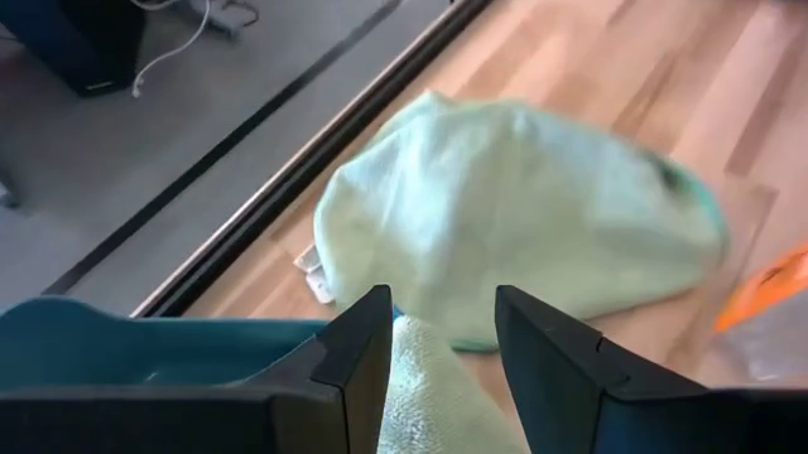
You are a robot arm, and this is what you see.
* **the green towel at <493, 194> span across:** 8.1 in
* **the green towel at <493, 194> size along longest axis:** 12.2 in
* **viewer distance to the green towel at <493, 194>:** 13.5 in
